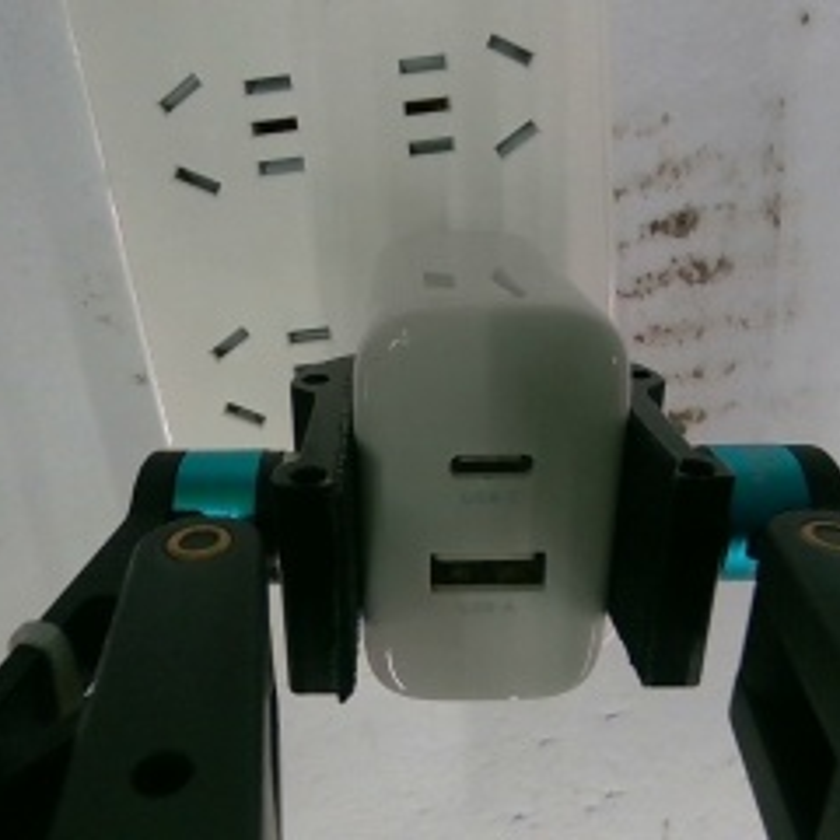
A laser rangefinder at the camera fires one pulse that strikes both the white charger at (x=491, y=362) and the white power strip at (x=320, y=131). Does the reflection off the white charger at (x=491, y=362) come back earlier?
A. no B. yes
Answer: B.
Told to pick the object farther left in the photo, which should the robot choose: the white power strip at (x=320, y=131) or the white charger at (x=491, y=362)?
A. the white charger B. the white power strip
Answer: B.
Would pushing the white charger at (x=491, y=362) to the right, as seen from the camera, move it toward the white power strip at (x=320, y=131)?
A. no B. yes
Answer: A.
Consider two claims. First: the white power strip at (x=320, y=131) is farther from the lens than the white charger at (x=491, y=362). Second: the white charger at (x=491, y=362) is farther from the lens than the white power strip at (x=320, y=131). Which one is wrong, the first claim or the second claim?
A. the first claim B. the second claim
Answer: B.
